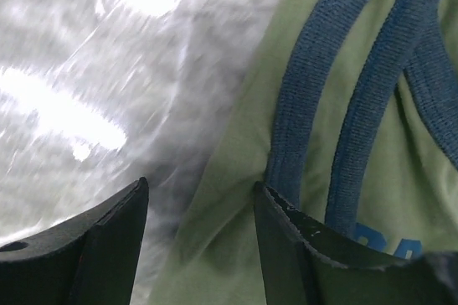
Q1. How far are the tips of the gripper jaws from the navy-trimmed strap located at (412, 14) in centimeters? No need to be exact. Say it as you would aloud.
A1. eleven centimetres

